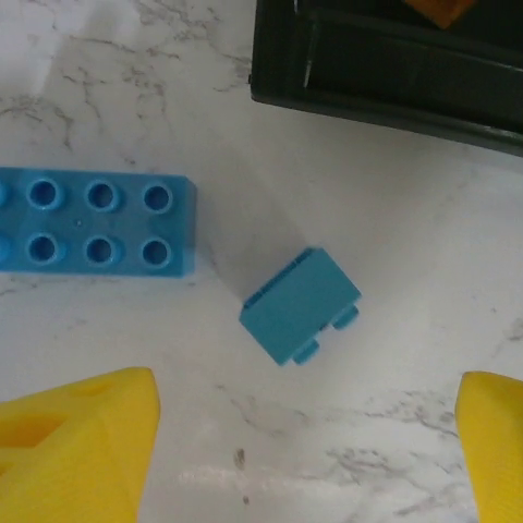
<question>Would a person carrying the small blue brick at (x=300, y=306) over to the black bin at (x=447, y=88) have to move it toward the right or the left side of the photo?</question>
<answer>right</answer>
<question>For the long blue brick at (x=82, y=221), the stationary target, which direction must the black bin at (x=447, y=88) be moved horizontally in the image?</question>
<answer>left</answer>
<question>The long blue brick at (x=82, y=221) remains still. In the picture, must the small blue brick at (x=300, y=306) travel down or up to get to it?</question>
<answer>up</answer>
